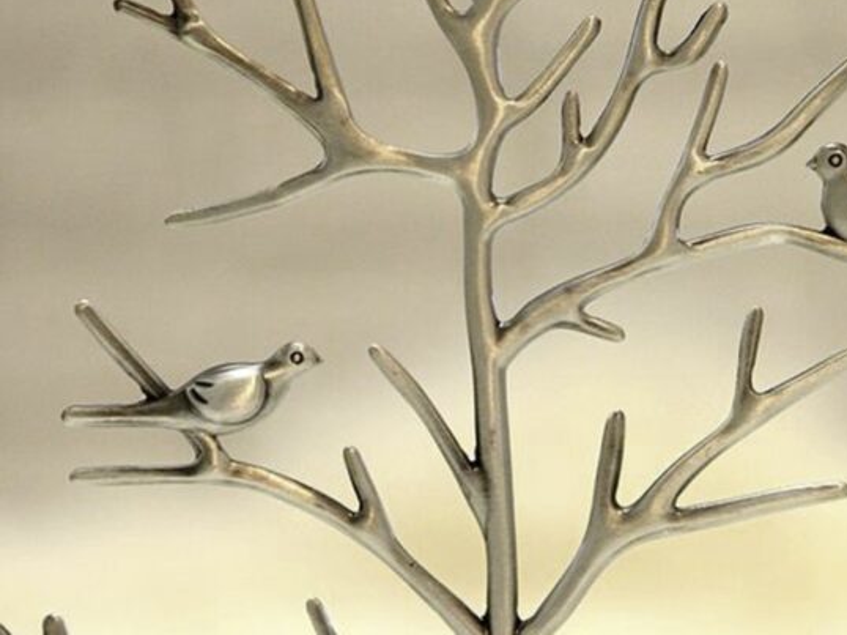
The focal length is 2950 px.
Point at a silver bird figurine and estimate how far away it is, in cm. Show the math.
Location: (211, 397)
Edge pixels: (66, 423), (318, 360)
Apparent span = √((318 - 66)² + (423 - 360)²) = 260 px
Actual span ≈ 4.7 cm
Distance from the camera = focal length · actual span / apparent span = 2950 · 4.7 / 260 = 53.3 cm
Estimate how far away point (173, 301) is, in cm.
68.1
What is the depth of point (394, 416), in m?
0.675
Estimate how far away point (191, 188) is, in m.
0.680
